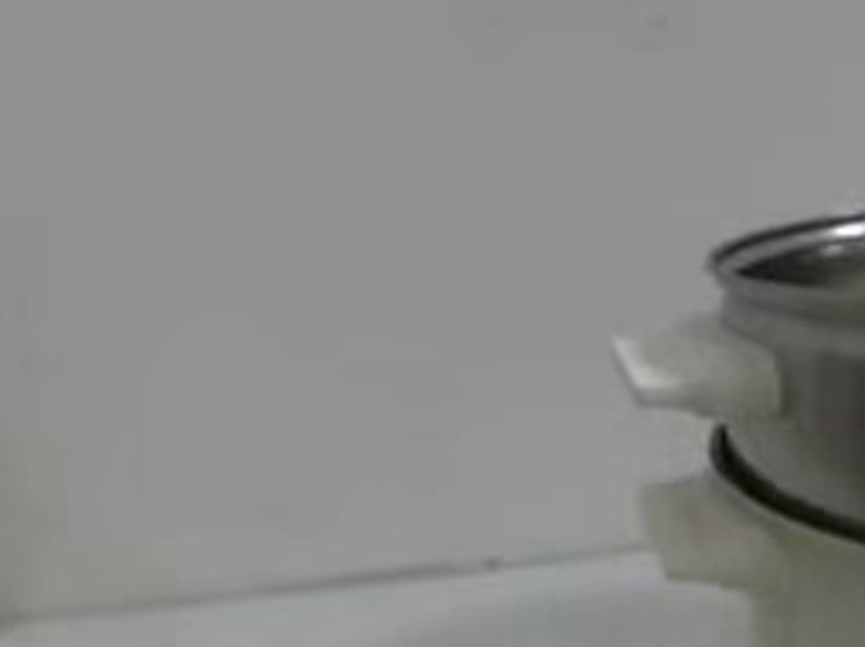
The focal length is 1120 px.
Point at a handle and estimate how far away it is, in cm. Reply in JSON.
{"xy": [696, 369], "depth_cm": 35.4}
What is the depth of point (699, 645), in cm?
59.2
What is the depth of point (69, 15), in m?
0.625
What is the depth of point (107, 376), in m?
0.678
